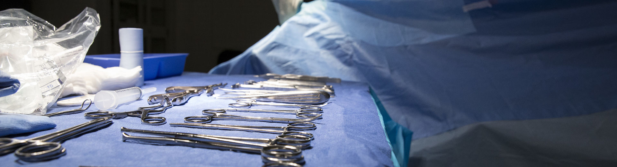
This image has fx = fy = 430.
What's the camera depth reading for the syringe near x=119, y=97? 56.9 centimeters
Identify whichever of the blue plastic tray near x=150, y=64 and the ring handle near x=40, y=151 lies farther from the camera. The blue plastic tray
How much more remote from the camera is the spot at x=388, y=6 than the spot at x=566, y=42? 16.2 centimeters
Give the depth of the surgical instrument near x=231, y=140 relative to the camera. 39.4 centimeters
